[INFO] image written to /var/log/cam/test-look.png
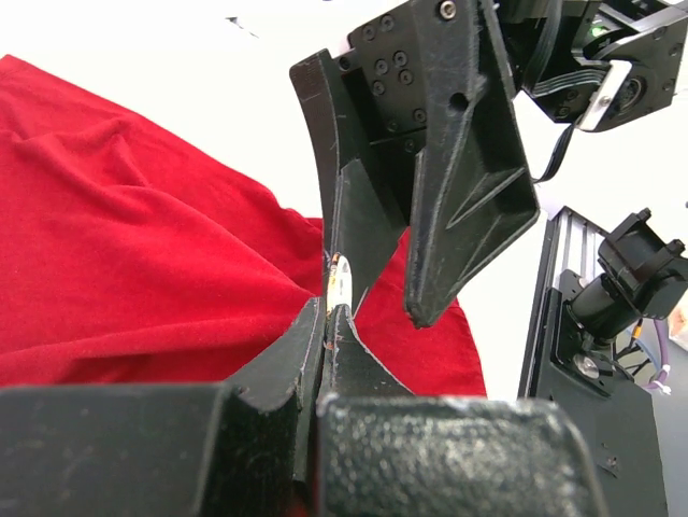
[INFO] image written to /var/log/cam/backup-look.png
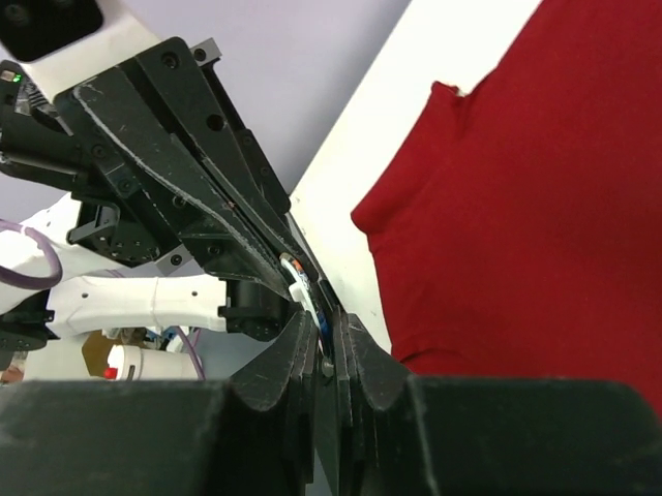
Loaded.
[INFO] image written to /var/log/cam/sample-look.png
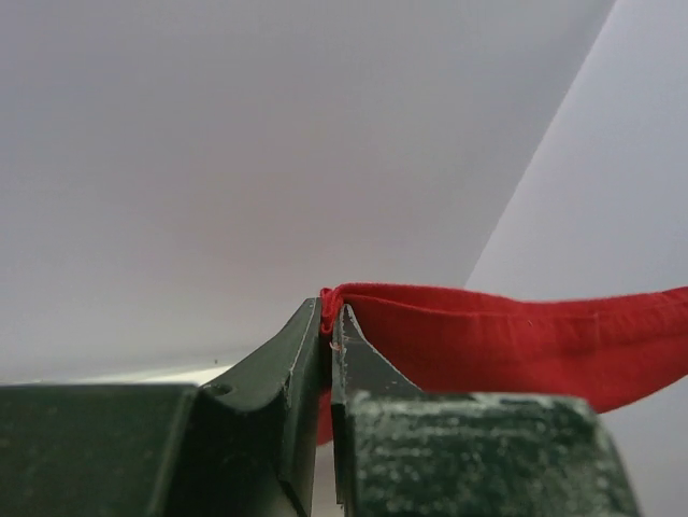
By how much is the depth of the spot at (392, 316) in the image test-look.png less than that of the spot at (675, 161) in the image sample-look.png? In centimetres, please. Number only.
34.6
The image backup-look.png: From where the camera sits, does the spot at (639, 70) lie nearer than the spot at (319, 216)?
yes
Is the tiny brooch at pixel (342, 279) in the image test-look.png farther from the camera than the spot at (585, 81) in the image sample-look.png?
no
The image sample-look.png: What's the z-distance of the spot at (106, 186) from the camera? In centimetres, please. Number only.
59.5
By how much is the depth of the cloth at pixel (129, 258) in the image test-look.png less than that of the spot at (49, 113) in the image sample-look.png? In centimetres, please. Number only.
17.6
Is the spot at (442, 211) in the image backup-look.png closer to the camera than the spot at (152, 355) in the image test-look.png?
no
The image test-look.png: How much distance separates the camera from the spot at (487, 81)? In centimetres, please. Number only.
16.0
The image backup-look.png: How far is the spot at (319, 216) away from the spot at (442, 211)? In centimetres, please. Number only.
24.1
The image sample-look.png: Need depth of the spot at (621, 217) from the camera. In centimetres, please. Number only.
82.1
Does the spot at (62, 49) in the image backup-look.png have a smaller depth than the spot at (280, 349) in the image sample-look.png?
no
